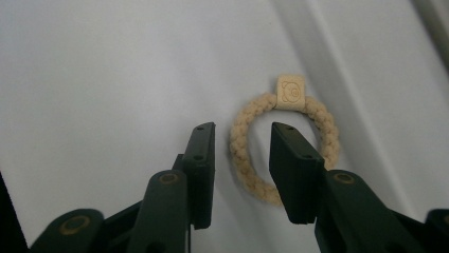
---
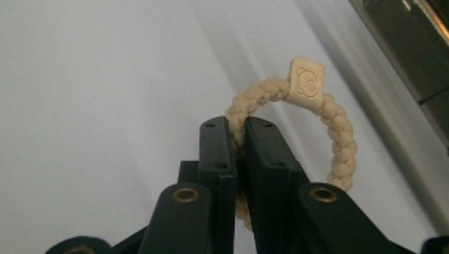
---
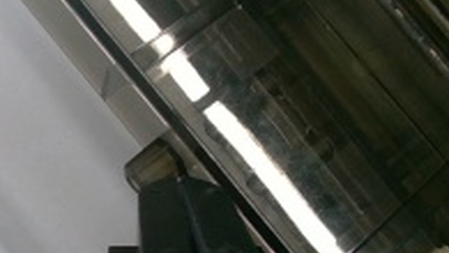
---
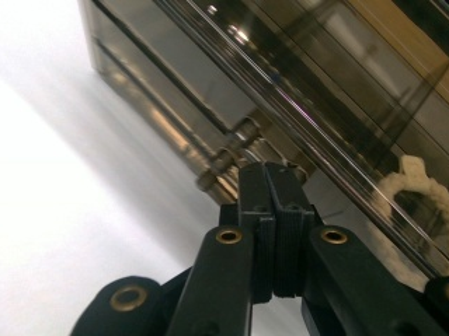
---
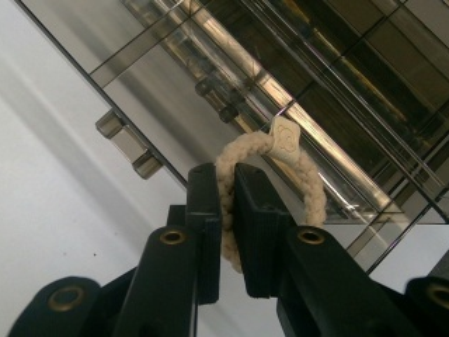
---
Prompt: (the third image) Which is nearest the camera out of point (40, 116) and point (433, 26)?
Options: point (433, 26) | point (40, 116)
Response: point (433, 26)

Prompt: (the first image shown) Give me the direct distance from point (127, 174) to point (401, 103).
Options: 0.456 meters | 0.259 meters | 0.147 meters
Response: 0.147 meters

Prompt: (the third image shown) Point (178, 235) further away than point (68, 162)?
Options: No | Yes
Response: No

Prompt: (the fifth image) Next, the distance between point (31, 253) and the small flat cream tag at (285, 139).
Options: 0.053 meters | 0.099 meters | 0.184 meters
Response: 0.184 meters

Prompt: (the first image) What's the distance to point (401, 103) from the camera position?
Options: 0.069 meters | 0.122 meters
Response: 0.122 meters

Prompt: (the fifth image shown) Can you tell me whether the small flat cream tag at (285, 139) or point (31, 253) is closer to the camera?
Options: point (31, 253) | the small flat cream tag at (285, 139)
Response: the small flat cream tag at (285, 139)

